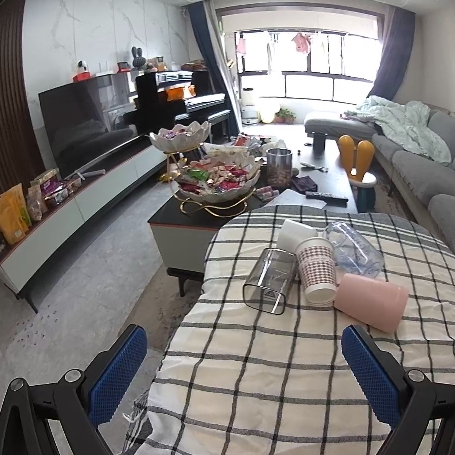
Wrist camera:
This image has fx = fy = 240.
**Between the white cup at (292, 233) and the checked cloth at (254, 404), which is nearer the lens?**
The closer one is the checked cloth.

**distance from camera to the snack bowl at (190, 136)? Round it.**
About 23 inches.

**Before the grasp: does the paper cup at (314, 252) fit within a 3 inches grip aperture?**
yes

